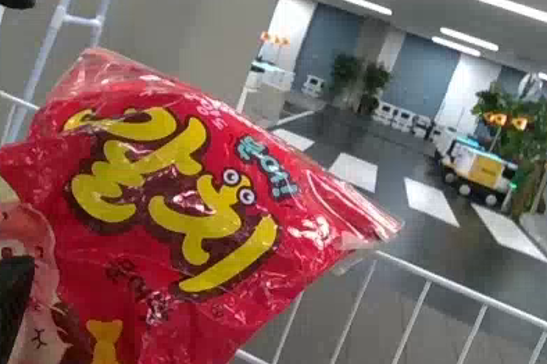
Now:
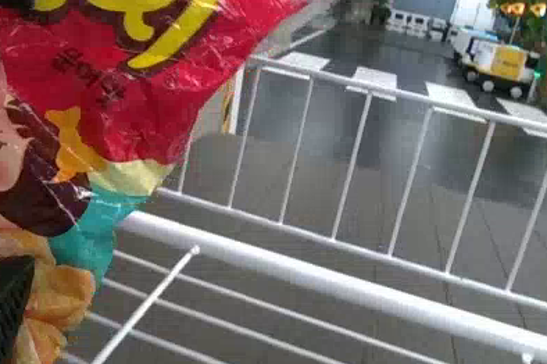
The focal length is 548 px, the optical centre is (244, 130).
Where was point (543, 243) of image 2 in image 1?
out of view
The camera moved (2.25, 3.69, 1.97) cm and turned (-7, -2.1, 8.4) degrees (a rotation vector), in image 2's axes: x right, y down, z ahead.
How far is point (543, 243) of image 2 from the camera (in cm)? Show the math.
Match in image 1: out of view, so can't triangulate
Depth ≈ 84.2 cm
